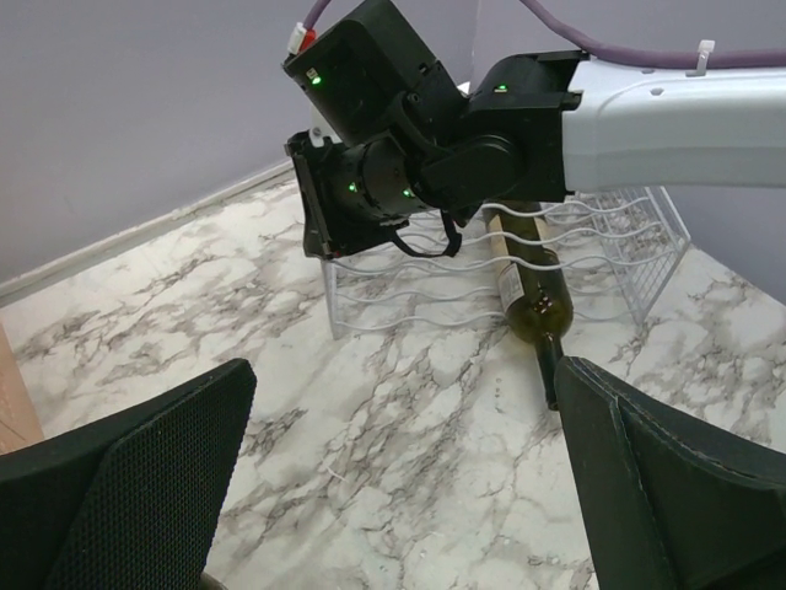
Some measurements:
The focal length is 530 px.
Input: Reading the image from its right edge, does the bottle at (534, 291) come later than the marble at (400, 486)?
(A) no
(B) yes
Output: A
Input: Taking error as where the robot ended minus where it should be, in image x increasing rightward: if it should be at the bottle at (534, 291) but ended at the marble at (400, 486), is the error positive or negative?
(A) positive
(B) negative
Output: B
